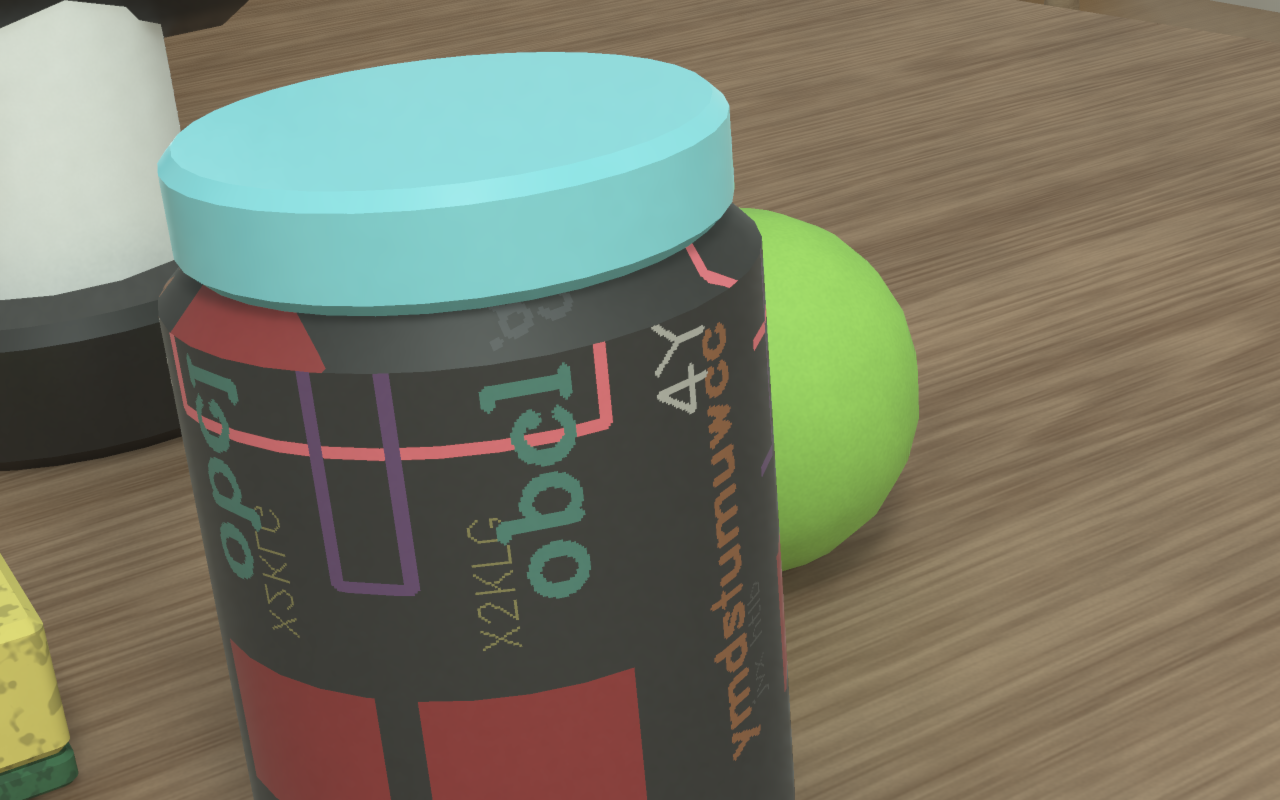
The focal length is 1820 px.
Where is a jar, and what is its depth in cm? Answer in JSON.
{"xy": [483, 432], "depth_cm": 20.9}
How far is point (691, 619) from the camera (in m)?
0.23
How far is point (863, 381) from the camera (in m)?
0.32
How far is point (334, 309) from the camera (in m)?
0.21
